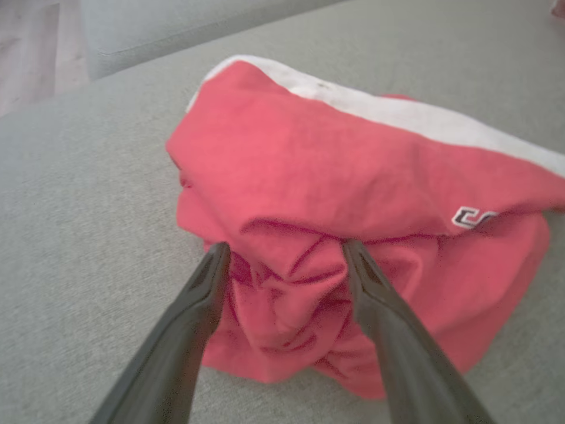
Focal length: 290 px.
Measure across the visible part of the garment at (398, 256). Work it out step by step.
Physical span ≈ 16.9 cm
Edge pixels: (178, 197), (525, 290)
Span in the image = √((525 - 178)² + (290 - 197)²) = 359 px
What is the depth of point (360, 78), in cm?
24.5
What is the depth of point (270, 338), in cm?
10.5
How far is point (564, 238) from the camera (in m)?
0.162
